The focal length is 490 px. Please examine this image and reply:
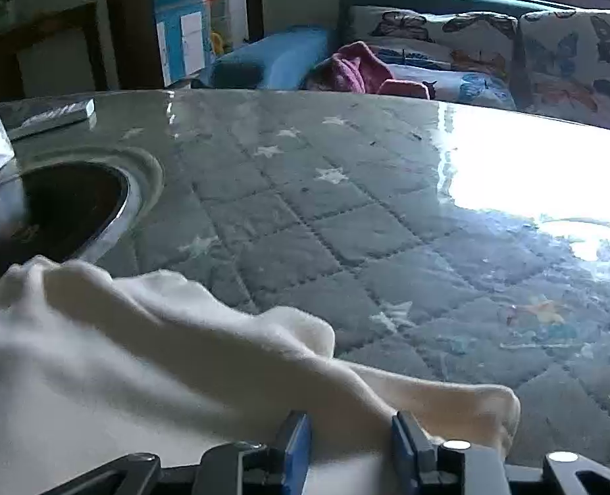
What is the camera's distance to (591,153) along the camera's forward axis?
1.295 ft

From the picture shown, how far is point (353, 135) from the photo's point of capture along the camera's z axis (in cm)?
43.3

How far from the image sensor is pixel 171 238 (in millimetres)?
307

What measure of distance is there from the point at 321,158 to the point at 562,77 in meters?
1.47

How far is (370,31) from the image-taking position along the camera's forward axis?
65.22 inches

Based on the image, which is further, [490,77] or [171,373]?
[490,77]

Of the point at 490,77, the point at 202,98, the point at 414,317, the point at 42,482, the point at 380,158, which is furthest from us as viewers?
the point at 490,77

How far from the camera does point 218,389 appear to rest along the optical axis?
0.584ft

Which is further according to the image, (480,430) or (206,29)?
(206,29)

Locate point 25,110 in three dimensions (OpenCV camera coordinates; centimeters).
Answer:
(-46.1, -23.6, 69.2)

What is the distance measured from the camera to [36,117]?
1.880 ft

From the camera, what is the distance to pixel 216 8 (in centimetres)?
379.1

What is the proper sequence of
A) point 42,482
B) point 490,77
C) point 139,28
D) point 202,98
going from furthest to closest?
point 139,28, point 490,77, point 202,98, point 42,482

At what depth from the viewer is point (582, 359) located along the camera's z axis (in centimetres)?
19.9

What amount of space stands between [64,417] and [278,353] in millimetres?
89

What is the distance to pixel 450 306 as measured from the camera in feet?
0.78

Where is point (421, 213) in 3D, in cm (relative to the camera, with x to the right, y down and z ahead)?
(7.5, -2.3, 31.3)

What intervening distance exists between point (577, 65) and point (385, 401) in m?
1.70

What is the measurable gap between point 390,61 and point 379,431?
1.62 metres

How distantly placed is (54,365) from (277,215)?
17.6cm

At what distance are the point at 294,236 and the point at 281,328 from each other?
0.11m

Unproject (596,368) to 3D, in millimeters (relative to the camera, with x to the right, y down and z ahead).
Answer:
(134, 53, 193)

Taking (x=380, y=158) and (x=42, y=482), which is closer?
(x=42, y=482)
